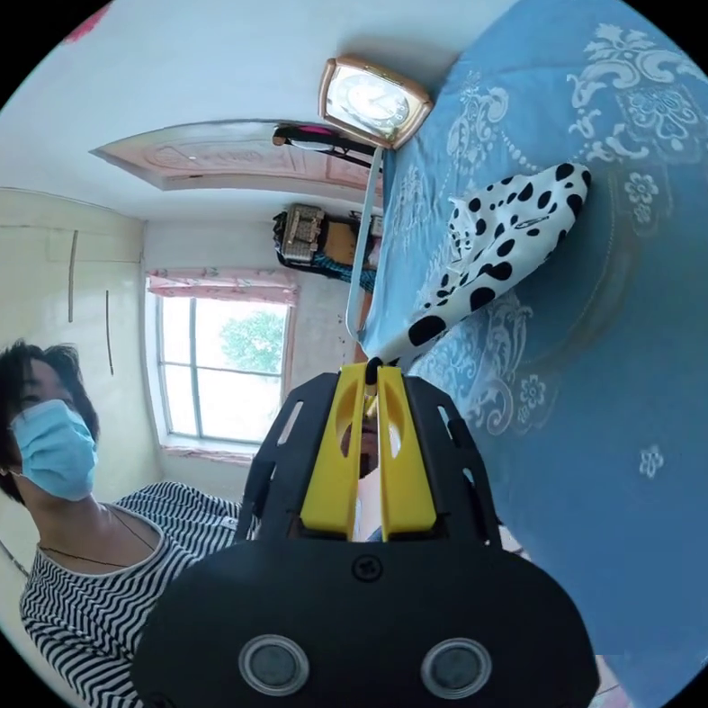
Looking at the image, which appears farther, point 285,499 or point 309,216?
point 309,216

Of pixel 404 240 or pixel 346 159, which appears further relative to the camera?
pixel 346 159

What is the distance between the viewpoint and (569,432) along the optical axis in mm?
208

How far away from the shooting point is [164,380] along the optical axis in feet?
12.703

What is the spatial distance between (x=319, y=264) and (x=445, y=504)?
2931mm

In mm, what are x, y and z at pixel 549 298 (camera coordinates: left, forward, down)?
(-250, 262, -78)

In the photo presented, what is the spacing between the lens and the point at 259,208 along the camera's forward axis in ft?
8.481

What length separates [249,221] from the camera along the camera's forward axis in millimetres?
3114

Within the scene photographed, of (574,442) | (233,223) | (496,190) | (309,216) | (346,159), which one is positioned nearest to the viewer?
(574,442)

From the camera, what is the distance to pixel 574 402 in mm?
209

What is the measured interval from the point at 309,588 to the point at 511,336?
1.265 ft

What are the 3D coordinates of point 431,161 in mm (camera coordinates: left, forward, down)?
(-233, 649, -616)

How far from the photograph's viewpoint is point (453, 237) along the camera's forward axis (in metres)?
0.500

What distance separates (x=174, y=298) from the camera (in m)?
3.252

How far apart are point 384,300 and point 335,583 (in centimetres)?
101.0

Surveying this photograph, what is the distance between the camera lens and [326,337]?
375.5cm

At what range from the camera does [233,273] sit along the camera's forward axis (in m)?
3.268

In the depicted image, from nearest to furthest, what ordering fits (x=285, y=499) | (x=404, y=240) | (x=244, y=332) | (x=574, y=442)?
(x=285, y=499) < (x=574, y=442) < (x=404, y=240) < (x=244, y=332)

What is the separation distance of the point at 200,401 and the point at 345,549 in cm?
504.9

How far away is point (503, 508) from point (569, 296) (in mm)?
295

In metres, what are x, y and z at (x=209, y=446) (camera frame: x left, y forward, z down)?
(2.817, 4.194, 1.713)

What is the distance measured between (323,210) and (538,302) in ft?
9.040
